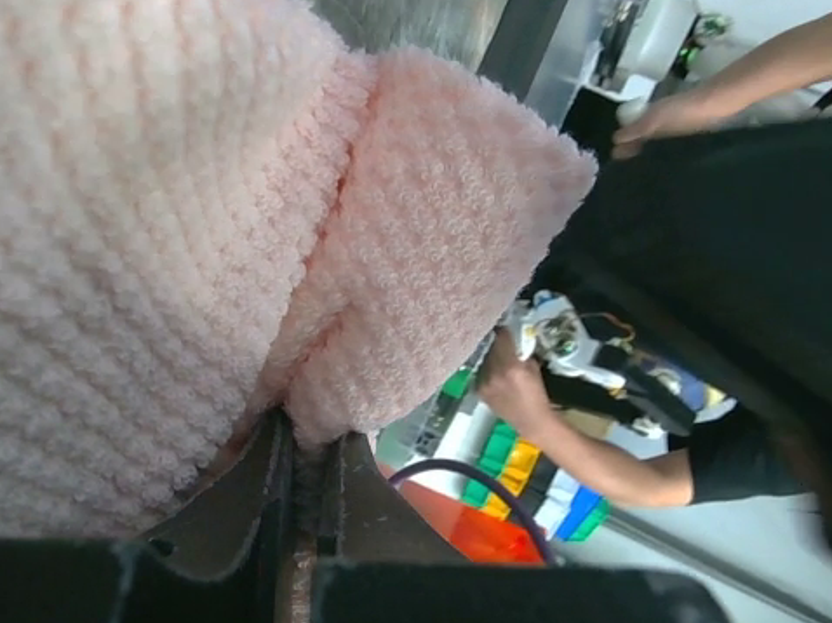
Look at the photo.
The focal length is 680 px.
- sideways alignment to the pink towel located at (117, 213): 2.1 cm to the left
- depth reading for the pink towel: 8.2 cm
